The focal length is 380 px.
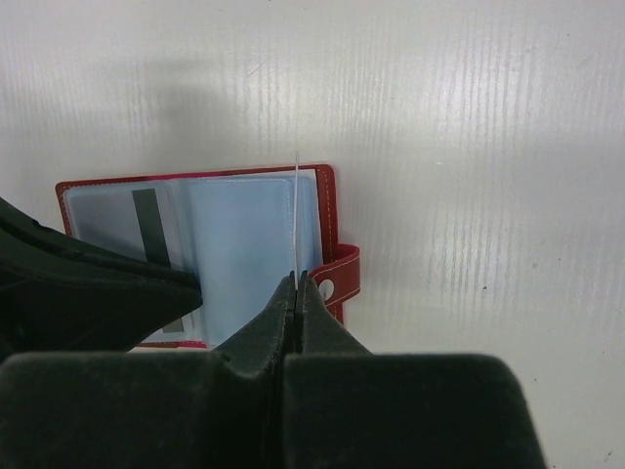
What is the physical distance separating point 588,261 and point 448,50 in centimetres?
12.0

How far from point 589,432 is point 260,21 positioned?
272 mm

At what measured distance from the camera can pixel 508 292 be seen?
0.632 ft

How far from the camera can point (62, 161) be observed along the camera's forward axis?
214mm

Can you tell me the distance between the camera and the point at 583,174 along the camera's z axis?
17.5cm

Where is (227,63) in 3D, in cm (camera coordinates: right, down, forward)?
(-4.4, -8.5, 18.8)

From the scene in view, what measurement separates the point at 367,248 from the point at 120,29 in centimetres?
16.8

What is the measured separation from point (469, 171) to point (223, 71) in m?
0.130

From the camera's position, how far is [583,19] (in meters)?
0.161

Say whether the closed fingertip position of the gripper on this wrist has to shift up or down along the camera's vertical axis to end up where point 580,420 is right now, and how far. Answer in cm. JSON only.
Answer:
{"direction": "down", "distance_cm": 7.9}

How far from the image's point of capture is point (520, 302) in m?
0.193

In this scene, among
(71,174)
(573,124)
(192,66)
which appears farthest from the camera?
(71,174)

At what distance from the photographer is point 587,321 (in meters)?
0.190

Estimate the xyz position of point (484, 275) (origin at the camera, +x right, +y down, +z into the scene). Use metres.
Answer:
(0.086, 0.019, 0.192)

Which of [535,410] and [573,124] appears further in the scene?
[535,410]

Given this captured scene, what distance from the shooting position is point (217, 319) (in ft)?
0.700

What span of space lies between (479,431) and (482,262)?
17.6cm

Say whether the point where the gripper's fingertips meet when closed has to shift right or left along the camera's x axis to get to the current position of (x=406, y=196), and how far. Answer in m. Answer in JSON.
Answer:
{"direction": "right", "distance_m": 0.051}

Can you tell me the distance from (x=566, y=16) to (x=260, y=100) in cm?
14.0

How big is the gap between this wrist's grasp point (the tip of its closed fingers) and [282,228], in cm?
5.3

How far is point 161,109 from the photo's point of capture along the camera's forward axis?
0.199 metres

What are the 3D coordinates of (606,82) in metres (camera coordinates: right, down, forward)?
(0.127, -0.067, 0.165)

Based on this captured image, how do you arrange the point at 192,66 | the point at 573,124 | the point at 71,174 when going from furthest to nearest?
1. the point at 71,174
2. the point at 192,66
3. the point at 573,124

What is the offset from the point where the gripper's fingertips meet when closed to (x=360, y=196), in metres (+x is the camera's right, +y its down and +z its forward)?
(0.029, -0.040, 0.044)

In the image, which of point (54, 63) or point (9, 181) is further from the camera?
point (9, 181)

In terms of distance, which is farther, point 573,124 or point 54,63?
point 54,63

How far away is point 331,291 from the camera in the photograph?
169 mm
